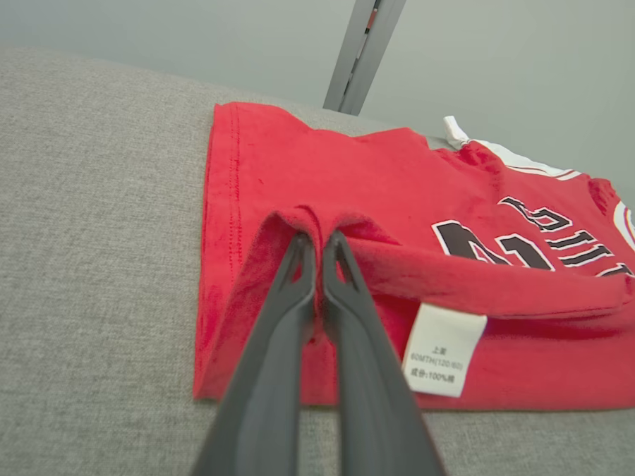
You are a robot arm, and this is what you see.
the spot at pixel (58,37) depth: 0.50 m.
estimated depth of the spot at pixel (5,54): 0.25 m.
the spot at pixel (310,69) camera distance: 0.59 m.
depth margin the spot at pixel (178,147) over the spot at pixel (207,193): 0.03 m.
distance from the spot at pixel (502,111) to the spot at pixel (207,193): 0.70 m.
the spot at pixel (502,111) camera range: 0.68 m.
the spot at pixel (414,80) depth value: 0.62 m.
